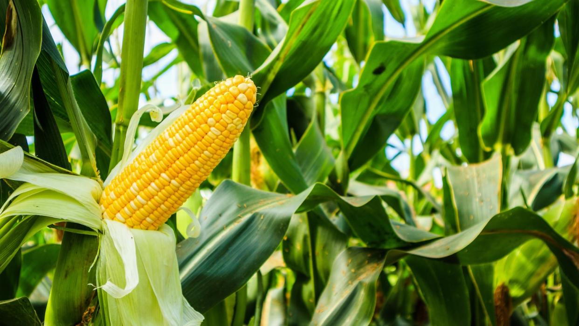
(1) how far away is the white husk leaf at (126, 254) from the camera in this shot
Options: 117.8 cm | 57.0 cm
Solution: 57.0 cm
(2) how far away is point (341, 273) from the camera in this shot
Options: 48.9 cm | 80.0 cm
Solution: 80.0 cm
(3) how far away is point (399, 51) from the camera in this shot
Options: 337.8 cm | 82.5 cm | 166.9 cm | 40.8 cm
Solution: 82.5 cm
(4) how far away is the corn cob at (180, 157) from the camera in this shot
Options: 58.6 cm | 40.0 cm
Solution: 58.6 cm
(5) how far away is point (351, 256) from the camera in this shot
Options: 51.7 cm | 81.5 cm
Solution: 81.5 cm
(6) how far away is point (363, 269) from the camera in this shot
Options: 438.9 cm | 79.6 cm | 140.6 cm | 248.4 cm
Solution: 79.6 cm
